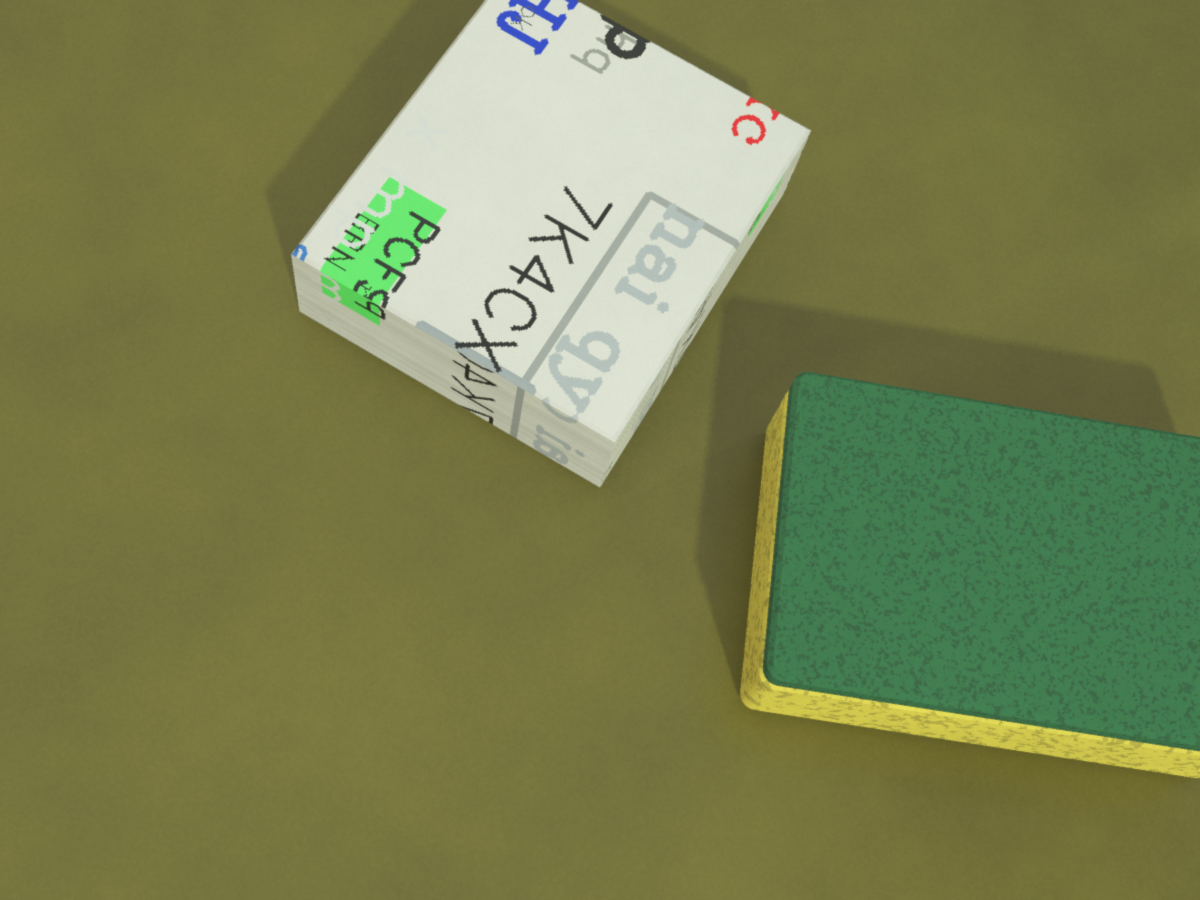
* **farther object (the box at <548, 225> | the point at <1153, 75>):** the point at <1153, 75>
* **sensor-to-point at <906, 507> distance:** 12.0 inches
* **lens-to-point at <724, 147> distance:** 13.1 inches
* **the point at <1123, 651> camera range:** 11.8 inches
* **dist the point at <906, 507> to the box at <548, 225>:** 3.6 inches
* **more distant: the point at <957, 222> or the point at <555, 852>:** the point at <957, 222>
